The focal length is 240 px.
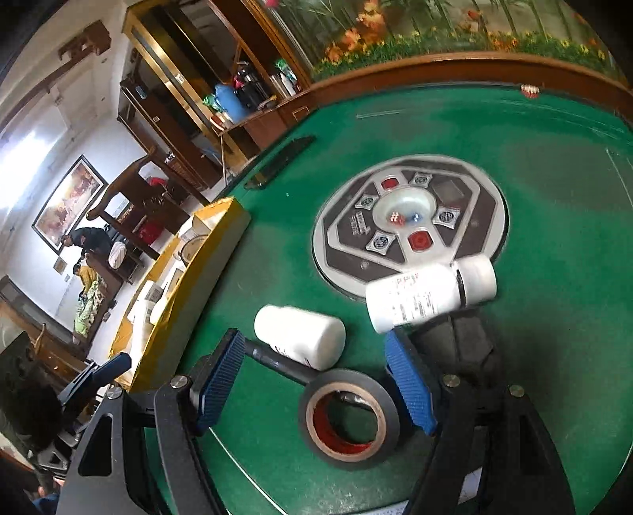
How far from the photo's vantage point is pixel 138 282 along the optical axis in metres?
2.834

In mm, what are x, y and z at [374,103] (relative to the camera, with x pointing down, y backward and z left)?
(-368, -447, -132)

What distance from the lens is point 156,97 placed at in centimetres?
238.7

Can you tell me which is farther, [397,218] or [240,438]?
[397,218]

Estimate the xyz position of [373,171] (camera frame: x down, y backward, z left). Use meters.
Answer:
(-0.117, -0.277, -0.071)

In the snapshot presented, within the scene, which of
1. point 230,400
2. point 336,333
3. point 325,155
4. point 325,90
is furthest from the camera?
point 325,90

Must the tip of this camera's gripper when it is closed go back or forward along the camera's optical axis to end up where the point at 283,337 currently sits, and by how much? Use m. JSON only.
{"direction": "forward", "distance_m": 0.028}

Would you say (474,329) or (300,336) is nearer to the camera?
(474,329)

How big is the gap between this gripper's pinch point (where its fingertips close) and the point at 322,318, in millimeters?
22

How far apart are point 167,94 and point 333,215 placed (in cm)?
424.9

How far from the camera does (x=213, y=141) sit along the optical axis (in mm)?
2049

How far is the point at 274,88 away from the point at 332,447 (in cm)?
172.4

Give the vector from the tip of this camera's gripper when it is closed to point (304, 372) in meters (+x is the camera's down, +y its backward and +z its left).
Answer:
(0.033, -0.020, 0.009)

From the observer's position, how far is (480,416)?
0.182ft

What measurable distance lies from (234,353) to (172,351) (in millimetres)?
181

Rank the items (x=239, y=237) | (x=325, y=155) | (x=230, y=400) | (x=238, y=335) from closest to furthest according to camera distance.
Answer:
1. (x=238, y=335)
2. (x=230, y=400)
3. (x=239, y=237)
4. (x=325, y=155)

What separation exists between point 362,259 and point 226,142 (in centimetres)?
227.3

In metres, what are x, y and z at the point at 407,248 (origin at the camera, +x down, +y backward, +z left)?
(-0.015, -0.187, -0.075)

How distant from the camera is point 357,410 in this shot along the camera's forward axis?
0.131 meters

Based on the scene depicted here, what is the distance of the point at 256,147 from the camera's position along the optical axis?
6.569 feet

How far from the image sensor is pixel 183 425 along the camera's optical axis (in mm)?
52

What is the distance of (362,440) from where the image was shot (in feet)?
0.385

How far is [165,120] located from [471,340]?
4075 mm

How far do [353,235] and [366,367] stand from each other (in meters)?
0.123

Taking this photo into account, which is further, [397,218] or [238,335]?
[397,218]

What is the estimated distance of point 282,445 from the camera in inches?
5.33

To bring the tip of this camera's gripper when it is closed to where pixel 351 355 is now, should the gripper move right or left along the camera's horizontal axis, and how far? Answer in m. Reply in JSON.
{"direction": "right", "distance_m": 0.024}
